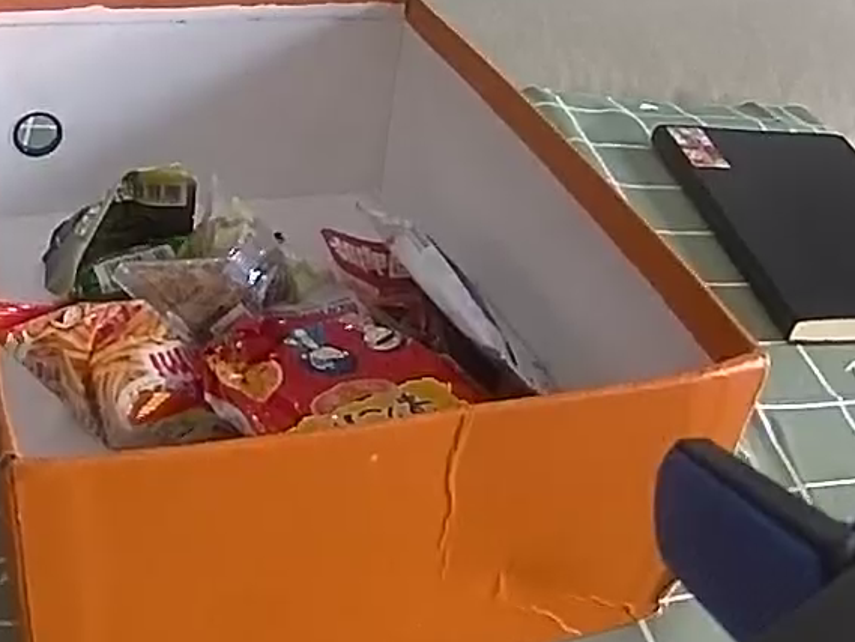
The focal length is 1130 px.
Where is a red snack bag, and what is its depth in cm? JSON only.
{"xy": [310, 369], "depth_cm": 38.2}
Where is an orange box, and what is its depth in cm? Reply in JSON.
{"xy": [301, 566], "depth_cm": 28.4}
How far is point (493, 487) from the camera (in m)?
0.292
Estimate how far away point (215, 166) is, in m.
0.545
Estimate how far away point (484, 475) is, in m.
0.288
